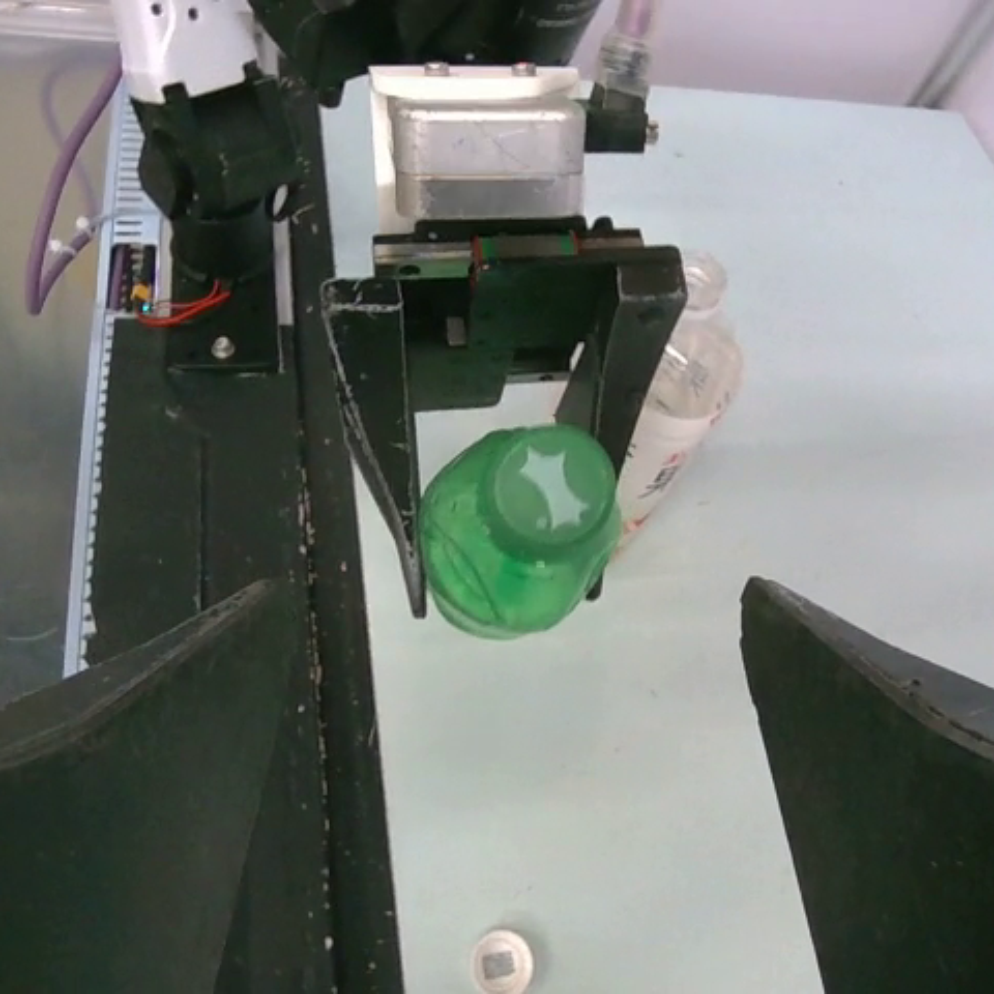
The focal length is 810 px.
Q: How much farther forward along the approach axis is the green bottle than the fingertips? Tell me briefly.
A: Roughly 2.9 cm.
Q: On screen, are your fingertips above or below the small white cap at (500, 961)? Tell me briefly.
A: In the image, the fingertips are above the small white cap at (500, 961).
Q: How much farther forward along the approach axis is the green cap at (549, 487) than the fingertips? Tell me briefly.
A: Roughly 3.4 cm.
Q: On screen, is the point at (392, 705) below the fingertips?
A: Yes.
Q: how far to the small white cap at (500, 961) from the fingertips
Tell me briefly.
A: Around 33.0 cm, I'd say.
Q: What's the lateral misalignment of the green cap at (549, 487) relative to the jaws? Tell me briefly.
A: About 0.8 cm to the right, I think.
